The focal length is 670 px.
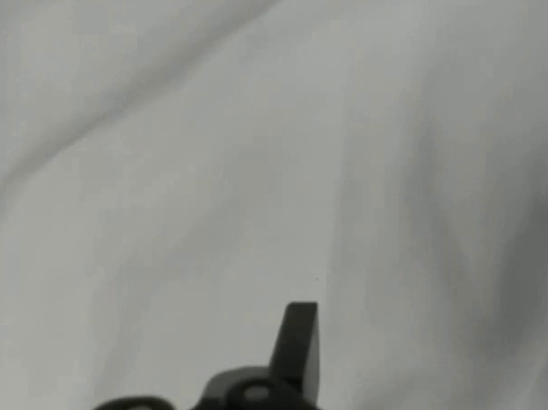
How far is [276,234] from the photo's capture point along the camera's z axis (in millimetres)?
240

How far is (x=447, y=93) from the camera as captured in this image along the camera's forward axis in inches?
8.81

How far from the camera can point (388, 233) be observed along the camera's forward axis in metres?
0.23

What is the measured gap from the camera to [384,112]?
0.23 meters

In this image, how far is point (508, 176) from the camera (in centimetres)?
22.3

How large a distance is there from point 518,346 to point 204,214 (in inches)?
4.81

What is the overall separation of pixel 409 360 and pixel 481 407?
32mm

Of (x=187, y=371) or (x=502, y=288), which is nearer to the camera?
(x=502, y=288)

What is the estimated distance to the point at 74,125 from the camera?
0.814ft

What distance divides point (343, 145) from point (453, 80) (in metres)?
0.04

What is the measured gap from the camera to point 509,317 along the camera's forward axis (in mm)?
228

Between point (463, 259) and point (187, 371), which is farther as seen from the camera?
point (187, 371)

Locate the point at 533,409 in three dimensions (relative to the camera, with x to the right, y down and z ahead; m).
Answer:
(0.094, 0.075, 0.230)

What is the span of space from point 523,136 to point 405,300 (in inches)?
2.80

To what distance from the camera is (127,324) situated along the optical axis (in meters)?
0.25

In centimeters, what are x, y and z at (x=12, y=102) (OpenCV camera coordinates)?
(-9.0, -3.5, 25.1)

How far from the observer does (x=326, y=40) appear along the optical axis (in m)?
0.23

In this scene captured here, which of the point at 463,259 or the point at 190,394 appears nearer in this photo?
the point at 463,259

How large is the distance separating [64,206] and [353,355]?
0.12 metres

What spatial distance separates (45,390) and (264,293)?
0.09m

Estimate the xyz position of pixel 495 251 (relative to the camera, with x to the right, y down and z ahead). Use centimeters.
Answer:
(7.8, 1.6, 22.7)
